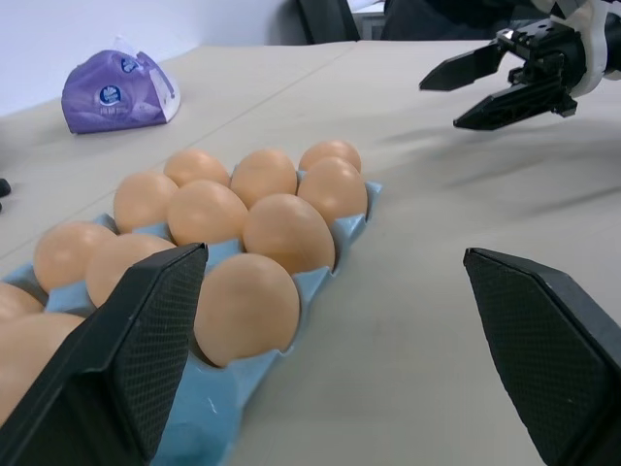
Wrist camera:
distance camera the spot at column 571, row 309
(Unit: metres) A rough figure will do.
0.07
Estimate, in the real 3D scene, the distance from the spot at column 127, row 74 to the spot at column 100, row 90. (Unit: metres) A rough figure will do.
0.04
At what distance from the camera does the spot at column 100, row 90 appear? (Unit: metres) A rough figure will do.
0.43
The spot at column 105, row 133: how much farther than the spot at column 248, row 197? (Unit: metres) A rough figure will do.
0.24
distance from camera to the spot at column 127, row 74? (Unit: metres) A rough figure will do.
0.43
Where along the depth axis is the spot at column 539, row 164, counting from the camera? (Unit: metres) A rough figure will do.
0.30
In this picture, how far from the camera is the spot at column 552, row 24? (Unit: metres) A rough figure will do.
0.28
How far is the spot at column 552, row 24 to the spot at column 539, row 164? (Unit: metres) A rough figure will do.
0.10
